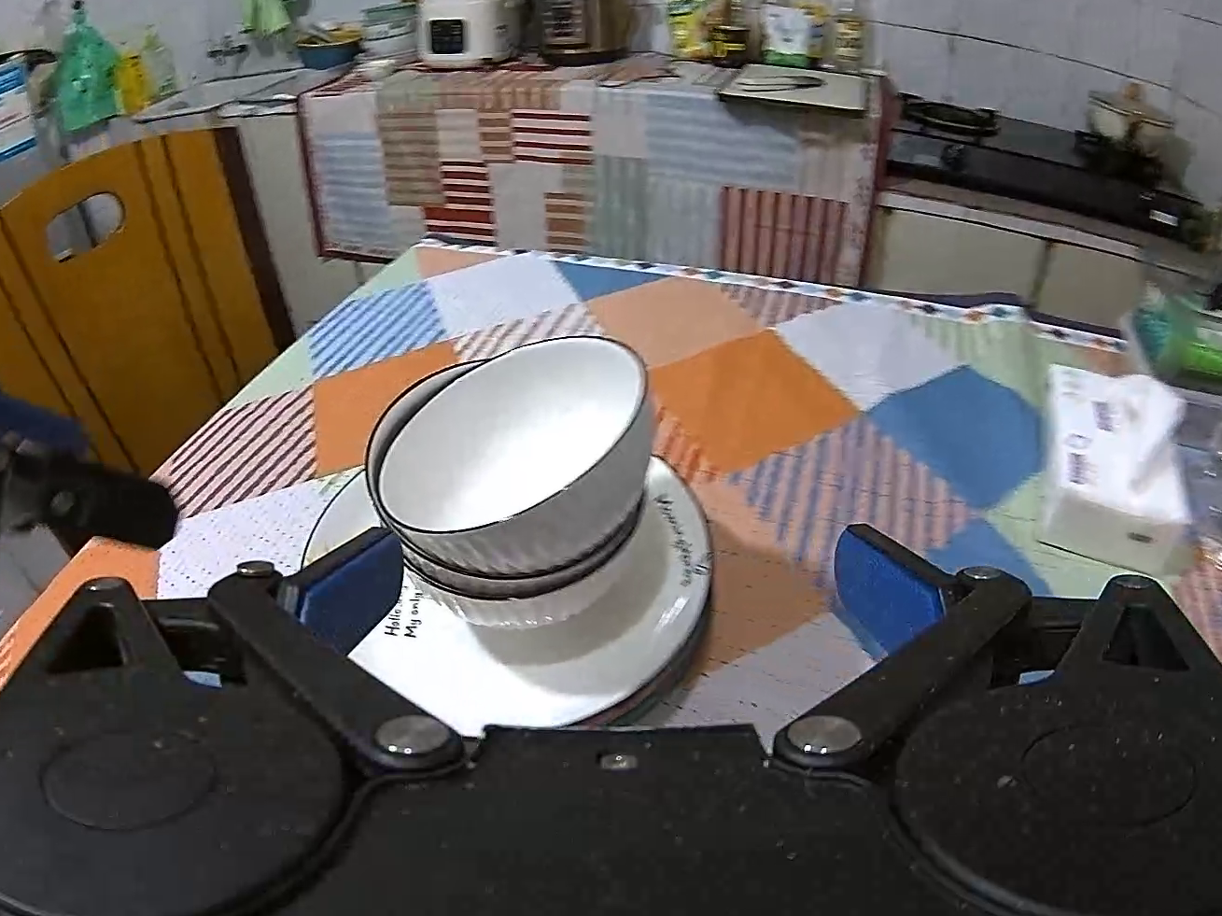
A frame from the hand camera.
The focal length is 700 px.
The bowl located at (520, 464) doesn't move. Which way, right or left, does the patchwork cloth located at (810, 409) need to travel in the image to reach it? Left
Imagine sliding the tissue pack located at (1116, 494) to where the patchwork cloth located at (810, 409) is: how far left/right, up/down and forward/back does it go, by the camera's axes? I need it in millimeters. Left: 157mm; up: 47mm; forward: 169mm
Quick one: is the bowl located at (520, 464) farther from the lens than the patchwork cloth located at (810, 409), or closer? Closer
Is the width of the bowl located at (520, 464) over 200mm? True or false? False
